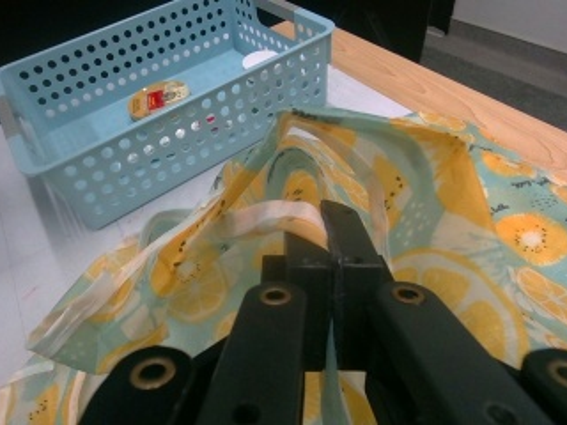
1. Looking at this photo, what's the depth of the spot at pixel (411, 314), in mm? Answer in JSON.
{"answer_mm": 65}
2. Need depth of the spot at pixel (498, 89) from the camera. Answer in mm. Answer in JSON.
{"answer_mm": 1427}
3. How far is the spot at pixel (321, 273) from where the picture was taken, in mm? Answer in JSON.
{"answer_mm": 80}
4. How far away does the spot at pixel (39, 383) sit from the point where this was shot, in mm? Answer in JSON.
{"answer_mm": 247}
